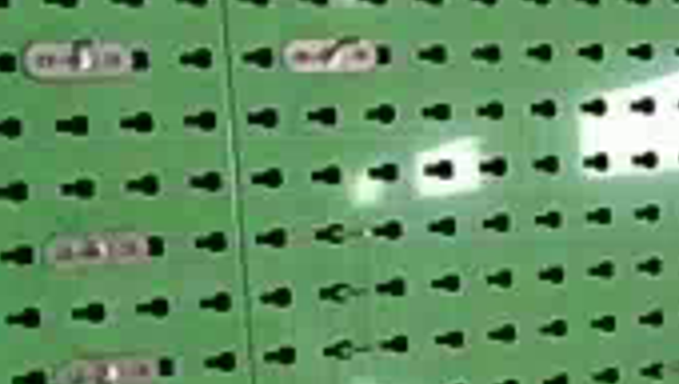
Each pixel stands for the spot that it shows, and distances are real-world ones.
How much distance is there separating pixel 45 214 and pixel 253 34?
0.721 ft

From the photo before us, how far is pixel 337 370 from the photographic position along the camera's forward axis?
730 millimetres

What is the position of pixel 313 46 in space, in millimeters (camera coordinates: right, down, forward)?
(-19, -119, 739)

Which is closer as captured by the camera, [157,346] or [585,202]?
[157,346]

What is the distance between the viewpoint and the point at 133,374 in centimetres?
70.5

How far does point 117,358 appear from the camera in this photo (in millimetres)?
705

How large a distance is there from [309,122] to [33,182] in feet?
0.729

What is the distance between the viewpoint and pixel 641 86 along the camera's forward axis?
0.784 m

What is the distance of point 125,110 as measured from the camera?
0.715 meters

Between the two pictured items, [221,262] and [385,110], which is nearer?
[221,262]

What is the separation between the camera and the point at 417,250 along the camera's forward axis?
29.36 inches

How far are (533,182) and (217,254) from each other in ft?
0.927

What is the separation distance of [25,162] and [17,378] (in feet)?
0.567

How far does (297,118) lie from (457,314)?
0.713 feet

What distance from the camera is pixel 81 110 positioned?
710 millimetres

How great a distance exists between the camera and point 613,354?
77.0cm

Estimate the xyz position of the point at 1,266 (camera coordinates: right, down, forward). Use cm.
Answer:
(-26.1, 5.9, 69.5)

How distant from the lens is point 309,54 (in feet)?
2.422

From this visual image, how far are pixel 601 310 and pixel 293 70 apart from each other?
1.142ft

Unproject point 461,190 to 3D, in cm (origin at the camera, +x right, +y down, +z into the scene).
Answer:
(10.8, -0.1, 75.4)
